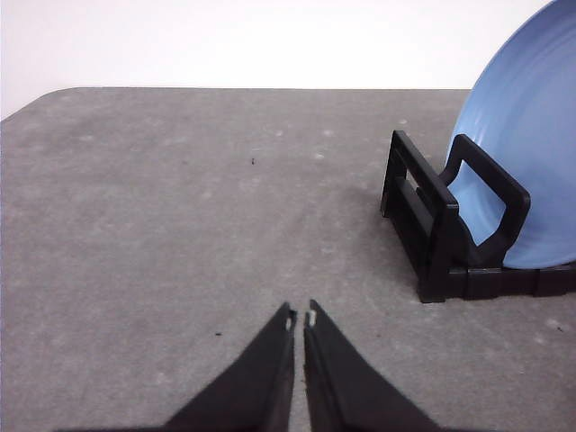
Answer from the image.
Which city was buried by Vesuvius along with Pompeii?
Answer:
Herculaneum was also buried by the eruption of Vesuvius in AD 79.
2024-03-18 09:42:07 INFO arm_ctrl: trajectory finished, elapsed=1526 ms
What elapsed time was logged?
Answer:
1526 ms
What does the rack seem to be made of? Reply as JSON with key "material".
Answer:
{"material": "plastic"}
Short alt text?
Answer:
Blue plate in a black rack on a grey surface
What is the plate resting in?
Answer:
A black rack
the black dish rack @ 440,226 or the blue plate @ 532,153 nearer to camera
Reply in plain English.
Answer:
Of the black dish rack @ 440,226 and the blue plate @ 532,153, the camera is closer to the black dish rack.
